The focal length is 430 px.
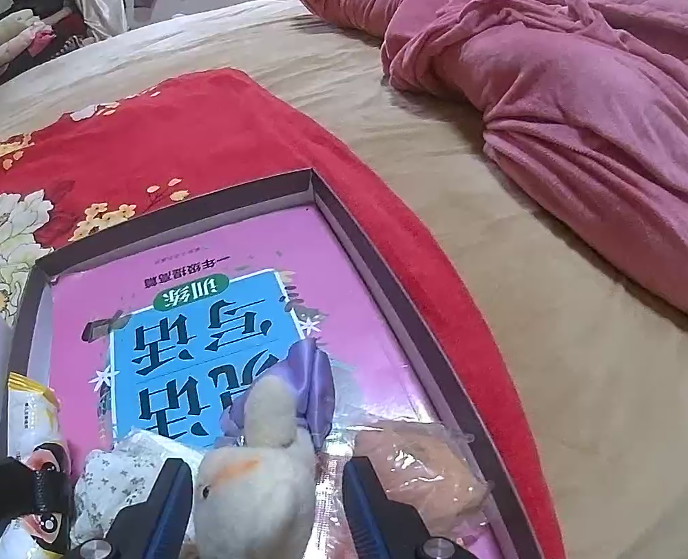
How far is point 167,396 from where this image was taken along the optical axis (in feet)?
0.68

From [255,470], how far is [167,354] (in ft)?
0.47

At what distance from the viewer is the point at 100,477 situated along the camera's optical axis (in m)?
0.14

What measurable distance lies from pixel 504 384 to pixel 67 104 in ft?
2.99

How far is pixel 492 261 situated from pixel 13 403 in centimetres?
30.1

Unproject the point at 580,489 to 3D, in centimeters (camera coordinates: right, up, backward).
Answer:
(13.0, -10.0, -17.6)

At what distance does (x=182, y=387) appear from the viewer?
0.692 feet

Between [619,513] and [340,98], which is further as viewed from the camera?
[340,98]

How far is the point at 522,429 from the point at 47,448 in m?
0.23

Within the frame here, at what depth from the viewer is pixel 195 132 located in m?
0.46

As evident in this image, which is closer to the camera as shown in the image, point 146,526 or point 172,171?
point 146,526

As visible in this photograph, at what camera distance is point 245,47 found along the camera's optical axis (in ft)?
2.66

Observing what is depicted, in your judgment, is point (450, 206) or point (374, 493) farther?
point (450, 206)

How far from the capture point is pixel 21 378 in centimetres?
15.2

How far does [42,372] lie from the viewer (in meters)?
0.22

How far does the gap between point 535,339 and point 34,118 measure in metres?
0.95

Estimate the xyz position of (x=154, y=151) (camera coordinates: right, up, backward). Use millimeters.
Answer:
(-206, 155, -433)

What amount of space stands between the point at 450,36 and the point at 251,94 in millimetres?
266

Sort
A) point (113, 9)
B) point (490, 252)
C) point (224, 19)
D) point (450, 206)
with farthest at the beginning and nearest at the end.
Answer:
point (113, 9) → point (224, 19) → point (450, 206) → point (490, 252)

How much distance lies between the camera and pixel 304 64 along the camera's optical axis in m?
0.66

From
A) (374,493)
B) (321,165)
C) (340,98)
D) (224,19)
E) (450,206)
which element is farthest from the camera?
(224,19)

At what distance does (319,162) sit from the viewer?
0.37 metres

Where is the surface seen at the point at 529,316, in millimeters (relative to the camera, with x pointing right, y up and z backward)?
(120, -19, -254)
